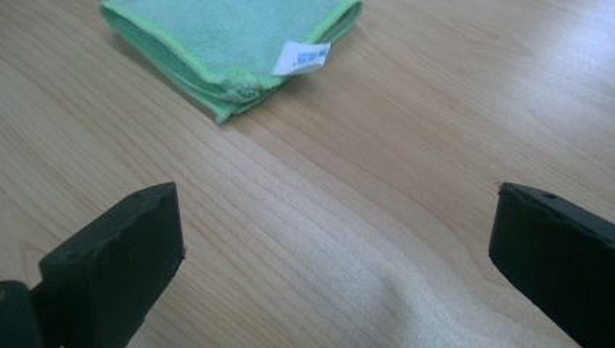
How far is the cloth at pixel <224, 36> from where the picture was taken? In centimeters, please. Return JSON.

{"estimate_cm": 18.2}

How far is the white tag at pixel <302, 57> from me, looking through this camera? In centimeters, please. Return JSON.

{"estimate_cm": 17.9}

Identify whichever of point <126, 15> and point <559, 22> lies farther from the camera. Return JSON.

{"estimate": "point <559, 22>"}

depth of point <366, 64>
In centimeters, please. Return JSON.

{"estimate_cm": 20.6}

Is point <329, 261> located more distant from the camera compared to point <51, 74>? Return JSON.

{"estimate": false}

